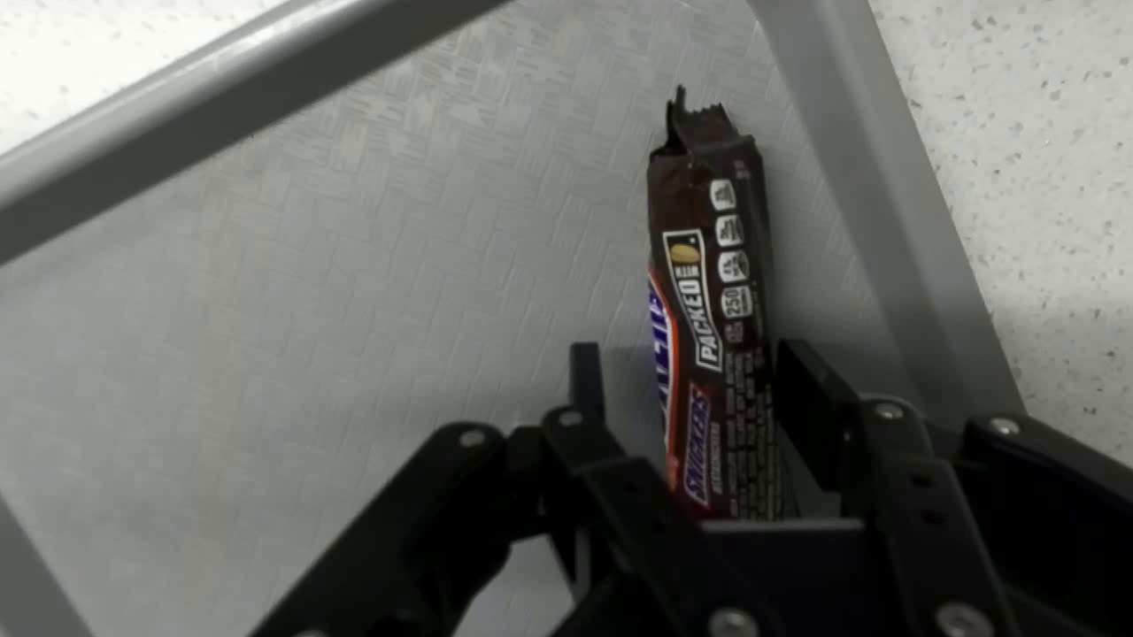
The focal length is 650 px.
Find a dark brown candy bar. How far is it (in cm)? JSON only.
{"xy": [710, 255], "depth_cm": 15.3}
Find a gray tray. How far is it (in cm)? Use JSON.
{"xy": [332, 297], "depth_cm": 18.9}
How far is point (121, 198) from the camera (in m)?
0.18
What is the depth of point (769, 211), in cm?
18.2
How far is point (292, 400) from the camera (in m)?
0.19
